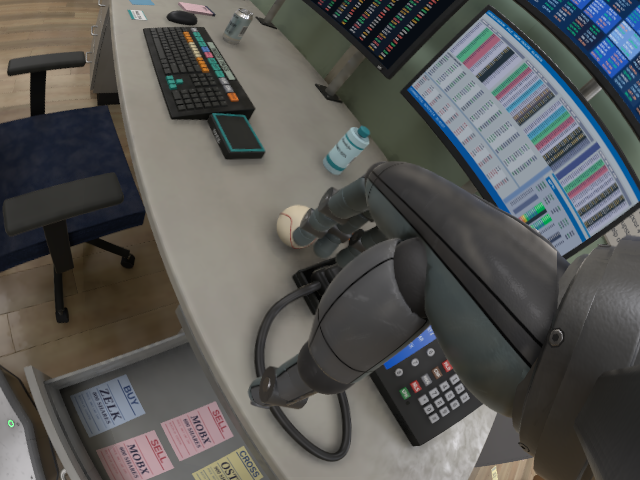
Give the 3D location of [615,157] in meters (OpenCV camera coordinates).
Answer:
(0.562, -0.157, 0.363)

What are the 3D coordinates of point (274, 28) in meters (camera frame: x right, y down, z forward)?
(-0.213, -0.992, 1.168)

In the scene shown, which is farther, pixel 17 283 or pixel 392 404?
pixel 17 283

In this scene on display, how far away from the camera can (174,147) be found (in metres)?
0.481

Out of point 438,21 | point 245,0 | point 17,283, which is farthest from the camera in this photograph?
point 245,0

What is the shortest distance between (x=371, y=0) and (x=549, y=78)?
49.5cm

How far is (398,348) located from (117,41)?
876mm

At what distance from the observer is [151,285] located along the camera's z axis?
1022mm

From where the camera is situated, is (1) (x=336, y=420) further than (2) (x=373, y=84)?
No

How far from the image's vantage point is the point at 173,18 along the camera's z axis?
27.70 inches

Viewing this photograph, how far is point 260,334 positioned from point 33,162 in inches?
30.76

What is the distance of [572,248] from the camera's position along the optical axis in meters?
0.459

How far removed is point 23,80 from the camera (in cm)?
95.4

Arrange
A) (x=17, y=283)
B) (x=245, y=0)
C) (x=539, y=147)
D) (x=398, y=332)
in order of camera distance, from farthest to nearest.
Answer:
1. (x=245, y=0)
2. (x=17, y=283)
3. (x=539, y=147)
4. (x=398, y=332)

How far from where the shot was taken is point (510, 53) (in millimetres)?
455

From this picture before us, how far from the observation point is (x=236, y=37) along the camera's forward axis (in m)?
0.810

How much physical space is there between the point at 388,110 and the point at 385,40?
14.57 inches

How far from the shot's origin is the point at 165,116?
0.504m

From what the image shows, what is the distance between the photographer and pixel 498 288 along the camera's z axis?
0.059 m

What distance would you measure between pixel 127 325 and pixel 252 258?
76.6 cm

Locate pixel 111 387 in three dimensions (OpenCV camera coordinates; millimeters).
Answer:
(-397, 281, 431)

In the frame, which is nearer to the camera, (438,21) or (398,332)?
(398,332)

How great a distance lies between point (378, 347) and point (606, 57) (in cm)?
70.1
